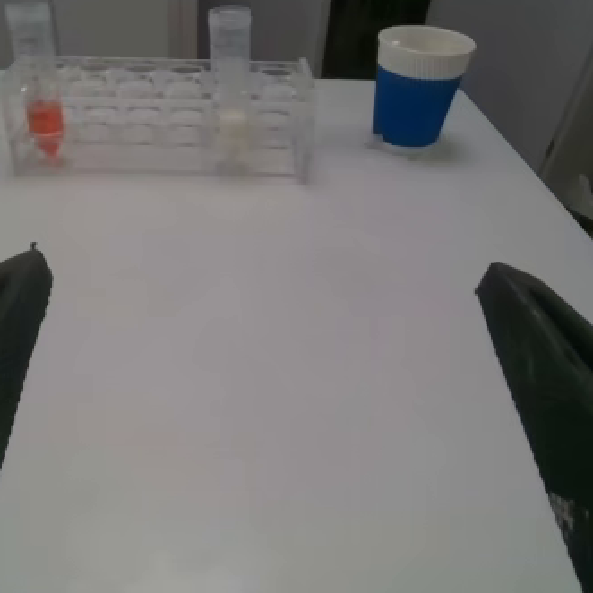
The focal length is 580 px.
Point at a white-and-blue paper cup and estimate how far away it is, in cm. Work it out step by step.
Pixel: (425, 52)
Edge pixels: (419, 148), (428, 26)
Span in the image = sqrt((428 - 419)^2 + (148 - 26)^2) = 122 px
Actual span: about 10.3 cm
Distance from the camera = focal length * actual span / span in the image = 580 * 10.3 / 122 = 49.0 cm
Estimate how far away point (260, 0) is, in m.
1.162
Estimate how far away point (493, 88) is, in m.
1.484
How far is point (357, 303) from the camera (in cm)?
35.1
